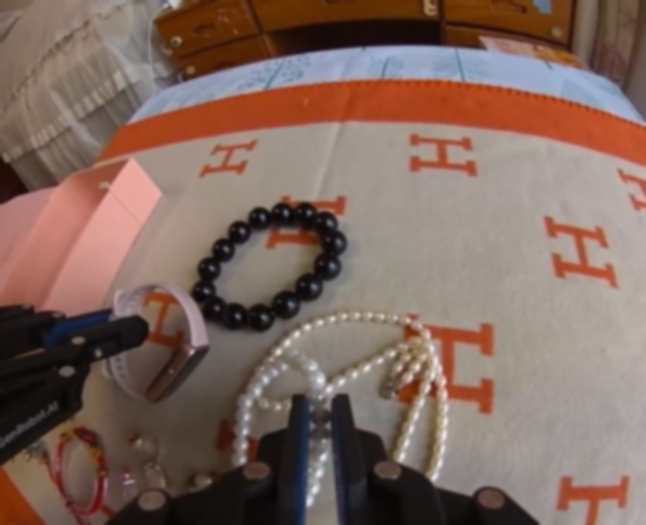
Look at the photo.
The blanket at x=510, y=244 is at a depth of 174 mm.
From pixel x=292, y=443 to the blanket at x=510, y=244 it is 159 mm.
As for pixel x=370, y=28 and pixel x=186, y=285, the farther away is pixel x=370, y=28.
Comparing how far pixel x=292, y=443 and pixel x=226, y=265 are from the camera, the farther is pixel x=226, y=265.
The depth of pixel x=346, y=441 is 87 mm.
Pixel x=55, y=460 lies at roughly 155 mm from the camera.
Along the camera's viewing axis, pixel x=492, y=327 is 151 mm out.
